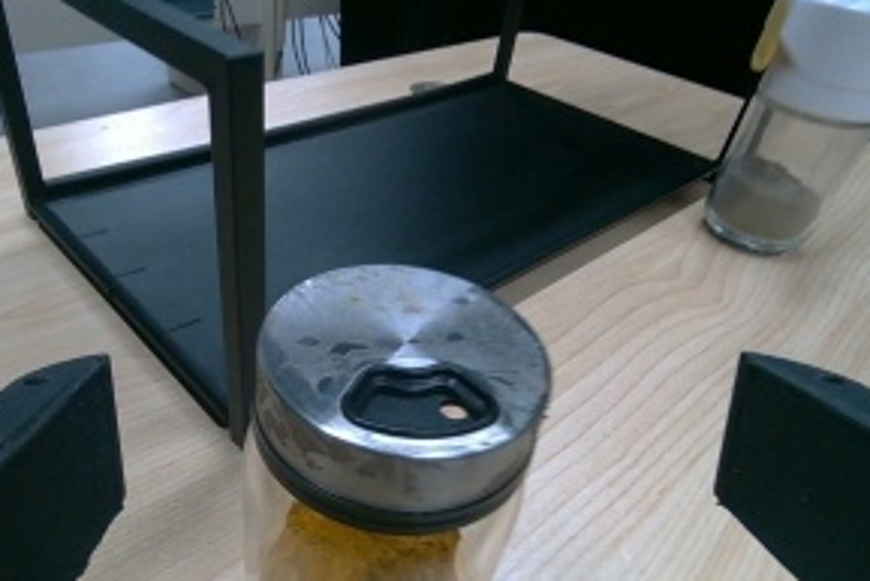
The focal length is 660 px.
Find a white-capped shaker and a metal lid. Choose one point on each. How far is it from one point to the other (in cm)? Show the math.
White-capped shaker: pixel (850, 34), depth: about 29.2 cm
Metal lid: pixel (401, 362), depth: about 11.9 cm
Offset across the image: about 25.9 cm
Depth offset = 29.2 - 11.9 = 17.3 cm
Straight-line distance = sqrt(offset across the image^2 + depth offset^2) = sqrt(25.9^2 + 17.3^2) = 31.1 cm
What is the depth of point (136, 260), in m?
0.304
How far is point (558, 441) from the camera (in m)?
0.251
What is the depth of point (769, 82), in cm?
33.2
